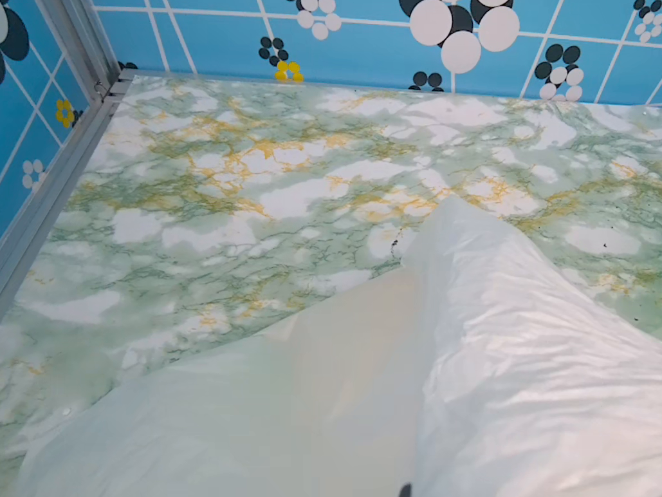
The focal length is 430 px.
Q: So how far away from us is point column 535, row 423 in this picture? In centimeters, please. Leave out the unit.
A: 8
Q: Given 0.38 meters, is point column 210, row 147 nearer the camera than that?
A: No
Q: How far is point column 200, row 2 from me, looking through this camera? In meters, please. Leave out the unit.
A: 0.57
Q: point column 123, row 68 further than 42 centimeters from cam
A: Yes
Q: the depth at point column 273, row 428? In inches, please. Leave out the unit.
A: 13
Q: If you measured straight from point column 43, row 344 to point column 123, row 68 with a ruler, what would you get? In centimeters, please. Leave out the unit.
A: 39
